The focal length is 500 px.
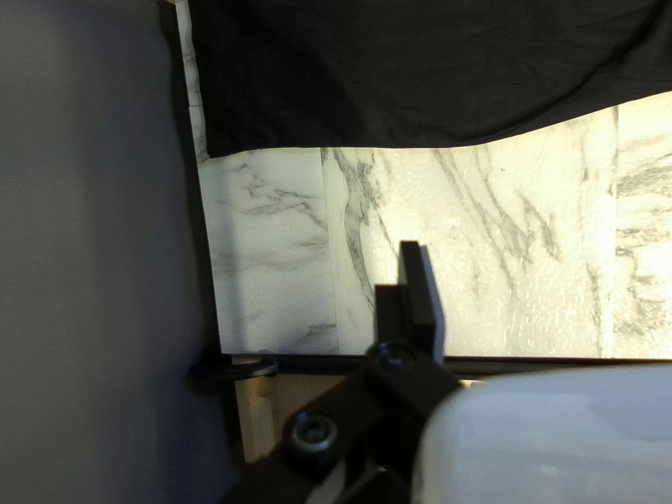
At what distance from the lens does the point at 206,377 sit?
62.8 cm

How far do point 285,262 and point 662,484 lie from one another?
55.9cm

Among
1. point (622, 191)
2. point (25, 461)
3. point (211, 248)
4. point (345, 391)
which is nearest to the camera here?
point (345, 391)

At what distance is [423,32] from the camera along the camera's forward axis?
521mm

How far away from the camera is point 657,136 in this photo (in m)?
0.48

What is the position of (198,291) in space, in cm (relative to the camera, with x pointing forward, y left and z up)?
(64.8, 17.5, -5.1)

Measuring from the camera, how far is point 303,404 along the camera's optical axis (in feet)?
2.12

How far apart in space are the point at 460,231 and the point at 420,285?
446 millimetres

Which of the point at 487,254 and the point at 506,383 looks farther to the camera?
the point at 487,254

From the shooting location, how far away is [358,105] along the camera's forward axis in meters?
0.55

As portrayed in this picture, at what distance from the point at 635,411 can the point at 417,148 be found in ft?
1.63

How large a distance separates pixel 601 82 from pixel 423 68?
0.17 m

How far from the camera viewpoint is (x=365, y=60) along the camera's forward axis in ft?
1.77

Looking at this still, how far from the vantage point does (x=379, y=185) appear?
0.56 m

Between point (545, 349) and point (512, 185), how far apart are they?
18.5 cm

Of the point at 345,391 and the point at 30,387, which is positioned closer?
the point at 345,391

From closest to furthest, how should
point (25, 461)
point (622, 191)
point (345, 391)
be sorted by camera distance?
point (345, 391)
point (25, 461)
point (622, 191)

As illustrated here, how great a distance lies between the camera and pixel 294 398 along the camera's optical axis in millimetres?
647

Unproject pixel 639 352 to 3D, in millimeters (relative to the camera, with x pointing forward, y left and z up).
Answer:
(520, -323, -107)

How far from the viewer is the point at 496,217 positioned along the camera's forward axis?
1.754 ft

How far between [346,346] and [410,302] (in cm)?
50.8

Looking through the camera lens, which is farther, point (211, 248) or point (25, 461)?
point (211, 248)

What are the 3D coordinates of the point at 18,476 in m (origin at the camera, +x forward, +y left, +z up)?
(0.417, 0.259, -0.183)
